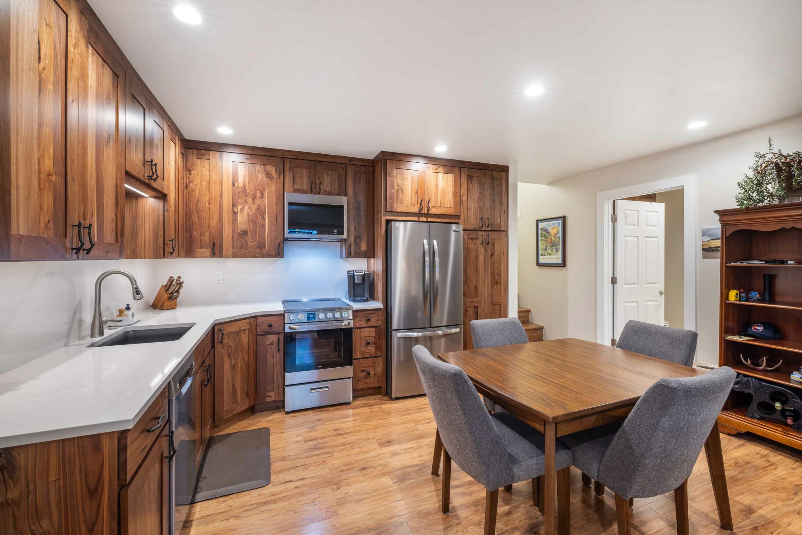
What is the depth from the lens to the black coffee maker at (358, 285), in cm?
362.7
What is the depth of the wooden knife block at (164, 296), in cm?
302.7
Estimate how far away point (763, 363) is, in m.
2.668
